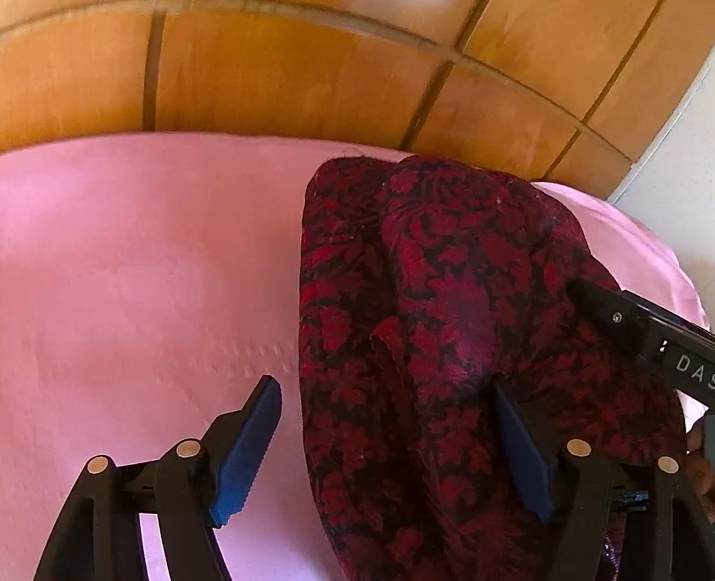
Euclidean distance the surface at (190,53) to the surface at (544,140): 0.623 metres
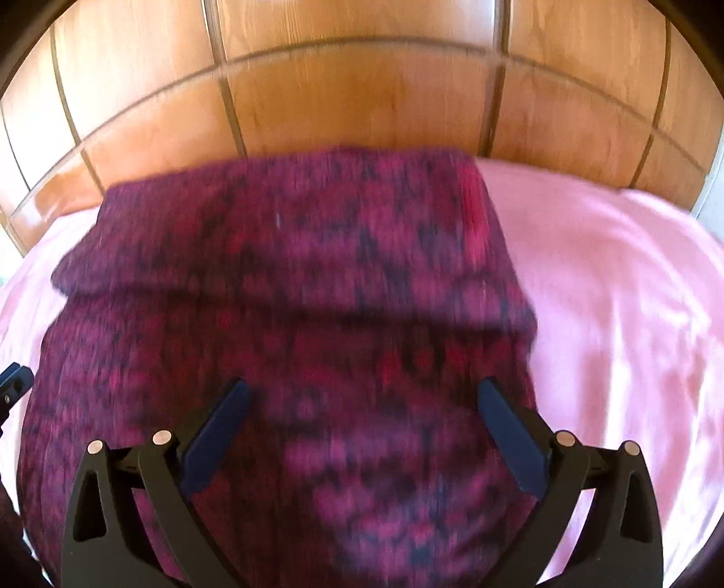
Euclidean distance the surface at (459,299) to the surface at (292,311): 0.088 metres
